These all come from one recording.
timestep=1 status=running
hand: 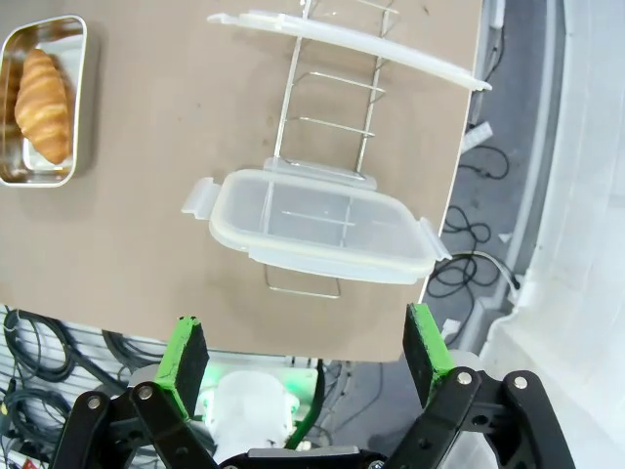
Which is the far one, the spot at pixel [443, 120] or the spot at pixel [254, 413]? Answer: The spot at pixel [254, 413] lies farther out.
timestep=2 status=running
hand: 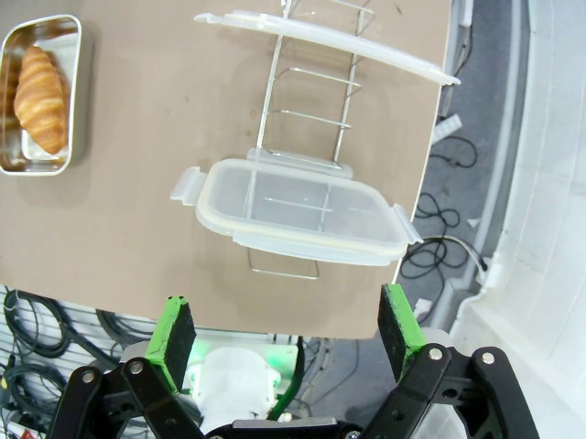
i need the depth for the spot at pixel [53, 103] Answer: Estimated at 283 millimeters.
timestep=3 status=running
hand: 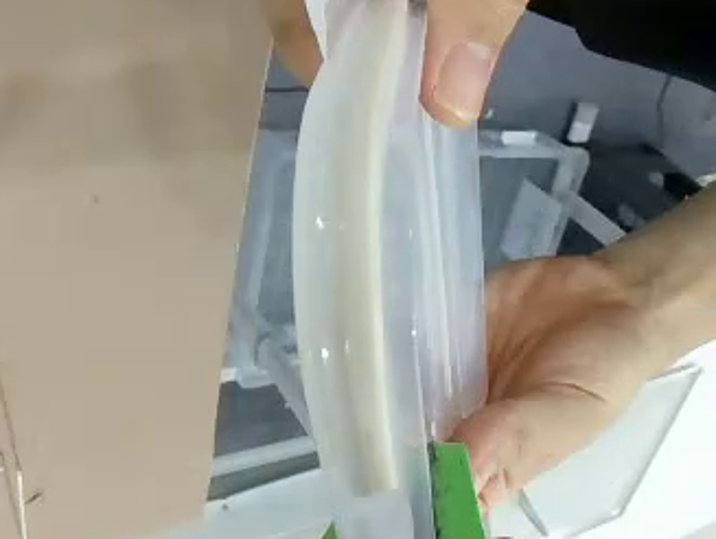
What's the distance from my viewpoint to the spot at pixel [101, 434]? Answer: Its depth is about 522 millimeters.
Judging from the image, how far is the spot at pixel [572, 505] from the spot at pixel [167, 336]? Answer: About 715 millimeters, straight-line.
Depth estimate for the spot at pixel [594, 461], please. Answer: 982 millimeters or so.
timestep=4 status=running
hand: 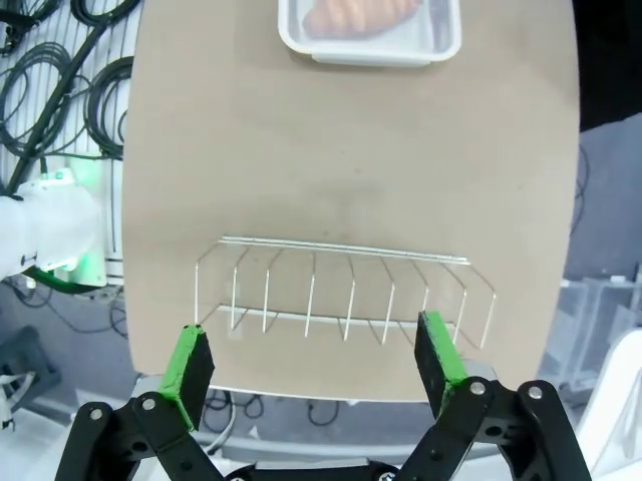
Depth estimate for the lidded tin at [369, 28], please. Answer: The depth is 379 millimeters.
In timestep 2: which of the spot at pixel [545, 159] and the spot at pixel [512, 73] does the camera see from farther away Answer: The spot at pixel [512, 73] is the farther one.
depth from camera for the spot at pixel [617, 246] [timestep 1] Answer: The spot at pixel [617, 246] sits about 968 millimeters away.
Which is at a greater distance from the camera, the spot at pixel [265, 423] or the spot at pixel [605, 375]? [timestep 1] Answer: It would be the spot at pixel [605, 375].
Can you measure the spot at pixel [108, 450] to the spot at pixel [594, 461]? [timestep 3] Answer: Estimated: 672 millimeters.
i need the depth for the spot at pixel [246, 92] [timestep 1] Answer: About 354 millimeters from the camera.
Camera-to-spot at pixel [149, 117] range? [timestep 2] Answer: Around 347 millimeters.
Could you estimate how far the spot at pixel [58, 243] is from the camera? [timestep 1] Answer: Roughly 356 millimeters.
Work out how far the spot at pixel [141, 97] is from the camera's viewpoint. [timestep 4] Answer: Around 394 millimeters.
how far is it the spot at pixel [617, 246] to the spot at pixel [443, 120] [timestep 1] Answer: About 1123 millimeters apart.
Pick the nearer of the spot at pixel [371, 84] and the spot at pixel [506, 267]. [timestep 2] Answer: The spot at pixel [371, 84] is in front.
